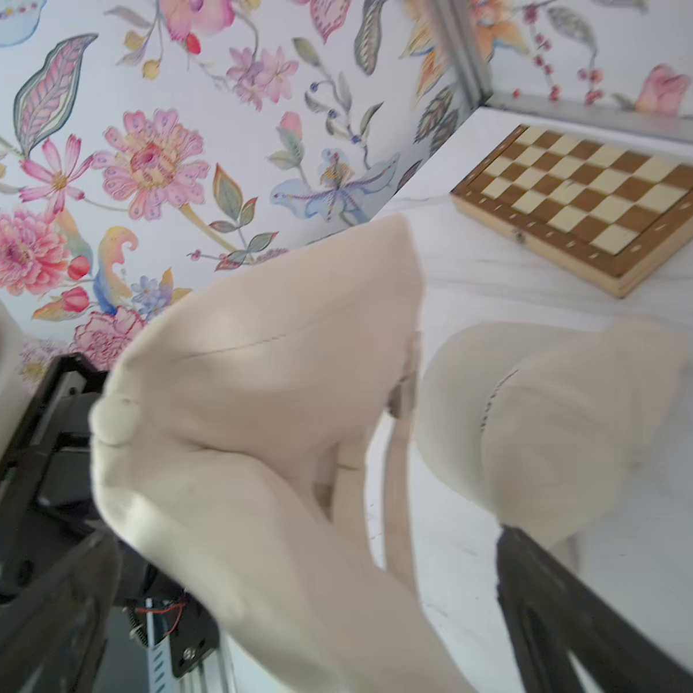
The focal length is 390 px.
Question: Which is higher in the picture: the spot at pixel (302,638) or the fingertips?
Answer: the fingertips

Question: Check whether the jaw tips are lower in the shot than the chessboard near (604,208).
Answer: yes

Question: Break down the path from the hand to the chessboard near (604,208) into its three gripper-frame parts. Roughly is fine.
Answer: right: 0.29 m; up: 0.02 m; forward: 0.33 m

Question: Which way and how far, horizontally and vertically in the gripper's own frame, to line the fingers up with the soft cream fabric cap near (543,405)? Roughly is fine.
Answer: right: 0.16 m; down: 0.07 m

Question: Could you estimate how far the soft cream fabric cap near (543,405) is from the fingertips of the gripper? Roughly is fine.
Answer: 0.24 m

